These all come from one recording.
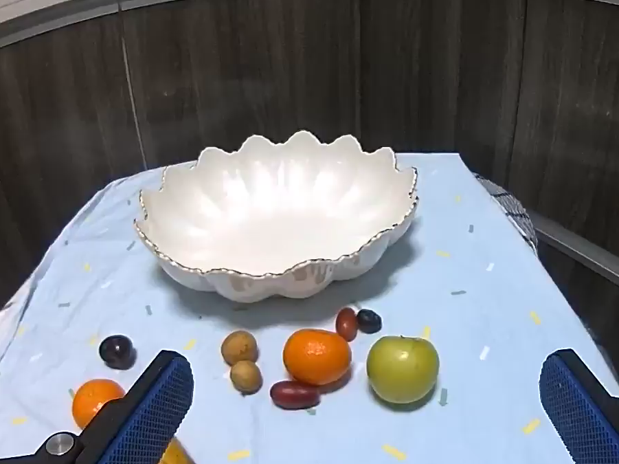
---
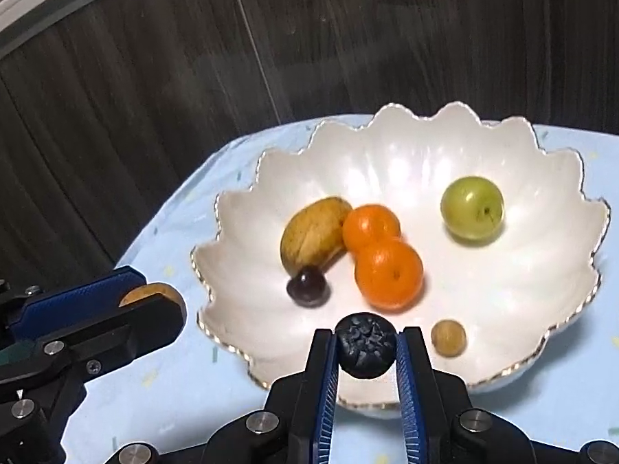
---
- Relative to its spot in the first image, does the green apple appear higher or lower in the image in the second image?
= higher
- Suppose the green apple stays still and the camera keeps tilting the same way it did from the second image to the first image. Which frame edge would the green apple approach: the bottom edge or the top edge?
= the bottom edge
